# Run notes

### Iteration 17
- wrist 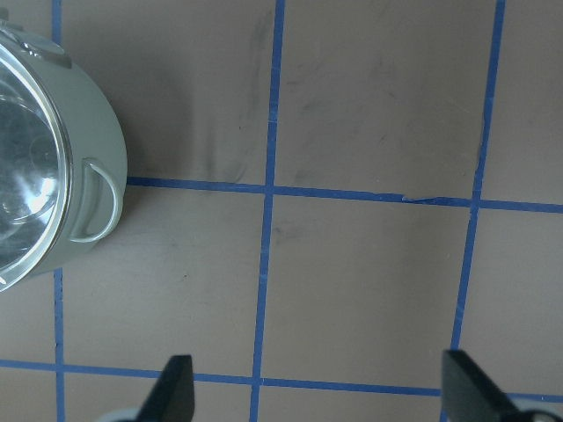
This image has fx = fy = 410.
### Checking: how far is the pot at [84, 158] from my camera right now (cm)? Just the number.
36.5

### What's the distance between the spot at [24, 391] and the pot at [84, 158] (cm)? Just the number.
34.1


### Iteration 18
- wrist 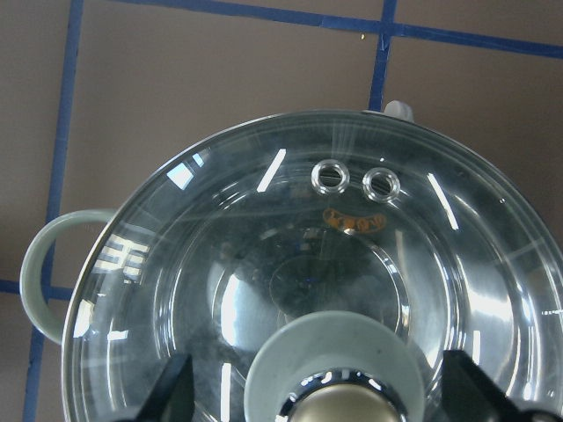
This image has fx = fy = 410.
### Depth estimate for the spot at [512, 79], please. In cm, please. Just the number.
31.8

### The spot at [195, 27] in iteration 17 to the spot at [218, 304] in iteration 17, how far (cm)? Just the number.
31.4

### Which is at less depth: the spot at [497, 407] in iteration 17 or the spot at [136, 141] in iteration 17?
spot at [497, 407] in iteration 17

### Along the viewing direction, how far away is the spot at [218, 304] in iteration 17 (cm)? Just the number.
48.4

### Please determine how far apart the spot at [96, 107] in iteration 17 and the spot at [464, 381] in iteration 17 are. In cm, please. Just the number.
40.8

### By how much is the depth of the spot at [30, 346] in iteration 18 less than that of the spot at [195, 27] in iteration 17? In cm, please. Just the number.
11.8

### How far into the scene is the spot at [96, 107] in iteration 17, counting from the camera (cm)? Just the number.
41.0

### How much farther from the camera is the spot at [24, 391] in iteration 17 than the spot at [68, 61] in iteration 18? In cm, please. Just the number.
18.9

